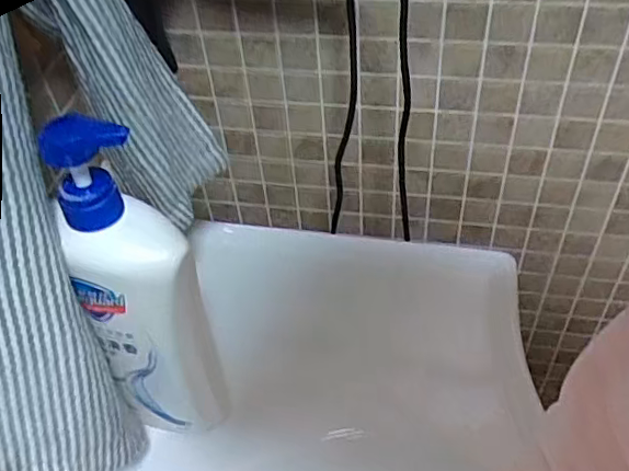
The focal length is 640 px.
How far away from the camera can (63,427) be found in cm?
41.1

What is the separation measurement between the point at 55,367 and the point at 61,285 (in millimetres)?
53

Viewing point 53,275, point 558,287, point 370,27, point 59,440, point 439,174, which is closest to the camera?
point 53,275

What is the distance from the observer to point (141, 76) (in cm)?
44.0

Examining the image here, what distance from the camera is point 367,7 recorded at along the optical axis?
61.0 centimetres

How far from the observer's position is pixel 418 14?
60.7cm

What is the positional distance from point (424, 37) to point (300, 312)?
1.059ft

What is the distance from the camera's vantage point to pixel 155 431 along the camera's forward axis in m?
0.532

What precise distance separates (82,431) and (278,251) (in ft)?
1.031

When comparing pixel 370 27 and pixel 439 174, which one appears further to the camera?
pixel 439 174

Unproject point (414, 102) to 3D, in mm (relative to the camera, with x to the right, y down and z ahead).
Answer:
(105, -139, 669)

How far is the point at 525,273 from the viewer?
0.837 m

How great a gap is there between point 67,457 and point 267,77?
0.435 meters

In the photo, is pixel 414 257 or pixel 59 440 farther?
pixel 414 257

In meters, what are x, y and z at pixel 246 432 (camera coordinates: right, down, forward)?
(-0.058, 0.168, 0.548)

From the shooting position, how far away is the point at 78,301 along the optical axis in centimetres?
40.1

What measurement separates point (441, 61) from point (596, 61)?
0.146 m

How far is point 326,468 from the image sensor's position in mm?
550

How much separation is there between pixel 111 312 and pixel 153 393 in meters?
0.100

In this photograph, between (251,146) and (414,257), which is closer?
(414,257)

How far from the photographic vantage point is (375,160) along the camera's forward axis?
751 mm

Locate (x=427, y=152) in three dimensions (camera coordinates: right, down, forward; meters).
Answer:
(0.128, -0.094, 0.725)

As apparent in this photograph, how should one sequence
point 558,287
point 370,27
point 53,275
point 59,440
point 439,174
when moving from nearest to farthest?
point 53,275 < point 59,440 < point 370,27 < point 439,174 < point 558,287
